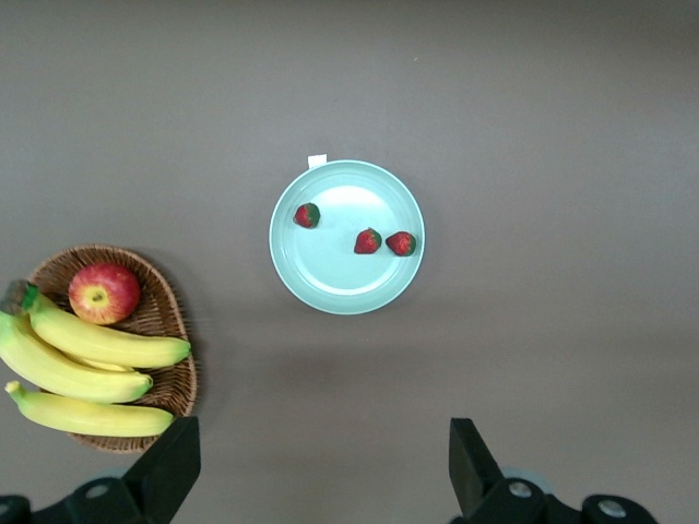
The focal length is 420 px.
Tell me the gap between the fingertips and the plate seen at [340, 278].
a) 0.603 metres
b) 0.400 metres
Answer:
b
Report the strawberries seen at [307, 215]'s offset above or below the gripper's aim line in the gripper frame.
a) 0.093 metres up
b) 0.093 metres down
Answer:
a
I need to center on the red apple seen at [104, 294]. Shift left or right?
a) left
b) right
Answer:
a
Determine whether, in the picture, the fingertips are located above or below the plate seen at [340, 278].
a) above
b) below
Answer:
b
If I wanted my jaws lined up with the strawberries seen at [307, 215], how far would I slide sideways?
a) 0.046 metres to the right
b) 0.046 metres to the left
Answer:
b
